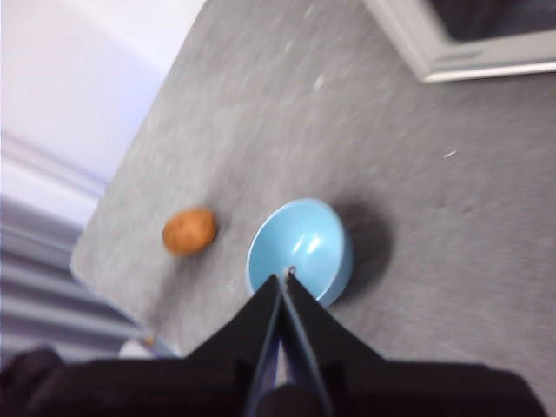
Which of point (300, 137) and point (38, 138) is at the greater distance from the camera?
point (38, 138)
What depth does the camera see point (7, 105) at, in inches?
49.5
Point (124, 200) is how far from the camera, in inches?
31.3
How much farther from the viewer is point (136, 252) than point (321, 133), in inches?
6.6
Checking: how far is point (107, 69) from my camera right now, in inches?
54.9
